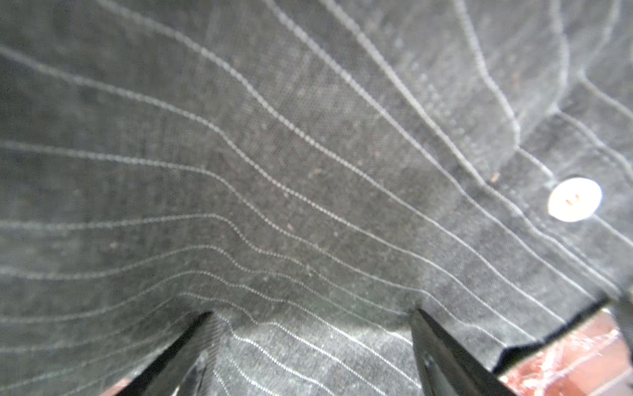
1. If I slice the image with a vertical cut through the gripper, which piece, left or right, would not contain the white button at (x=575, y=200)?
Left
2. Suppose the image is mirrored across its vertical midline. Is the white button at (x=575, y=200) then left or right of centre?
Left
